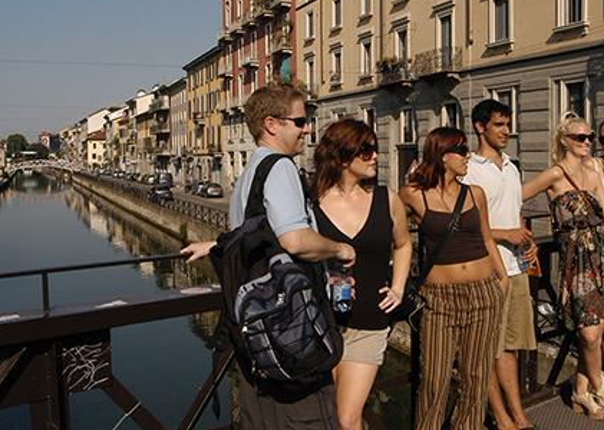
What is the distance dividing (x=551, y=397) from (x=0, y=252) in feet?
134

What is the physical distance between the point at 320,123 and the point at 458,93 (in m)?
12.7

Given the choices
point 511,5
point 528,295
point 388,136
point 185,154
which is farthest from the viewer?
point 185,154

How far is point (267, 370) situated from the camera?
7.01 feet

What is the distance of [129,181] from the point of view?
80507 mm

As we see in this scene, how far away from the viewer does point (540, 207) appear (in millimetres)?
20797

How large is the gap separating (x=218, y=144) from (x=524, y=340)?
5228 centimetres

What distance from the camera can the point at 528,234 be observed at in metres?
3.59

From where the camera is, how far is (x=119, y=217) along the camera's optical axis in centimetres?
5981

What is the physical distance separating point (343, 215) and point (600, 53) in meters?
18.5

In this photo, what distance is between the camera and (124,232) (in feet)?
168

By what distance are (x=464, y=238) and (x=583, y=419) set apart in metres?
1.57

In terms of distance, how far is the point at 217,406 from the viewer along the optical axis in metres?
2.70

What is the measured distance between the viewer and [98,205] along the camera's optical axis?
74814 millimetres

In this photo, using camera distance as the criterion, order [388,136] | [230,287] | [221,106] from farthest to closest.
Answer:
1. [221,106]
2. [388,136]
3. [230,287]

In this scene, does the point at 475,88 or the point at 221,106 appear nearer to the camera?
the point at 475,88

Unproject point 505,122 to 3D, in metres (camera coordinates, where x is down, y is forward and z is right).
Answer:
(-0.49, 3.46, 1.08)

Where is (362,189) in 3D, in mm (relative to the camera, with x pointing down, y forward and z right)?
(-101, 2663, 244)

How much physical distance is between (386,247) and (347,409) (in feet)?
2.23

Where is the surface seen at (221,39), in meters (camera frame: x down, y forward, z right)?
(-13.85, 52.28, -6.31)

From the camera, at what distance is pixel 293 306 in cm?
211

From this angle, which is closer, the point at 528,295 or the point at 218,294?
the point at 218,294

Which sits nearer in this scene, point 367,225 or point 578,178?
point 367,225
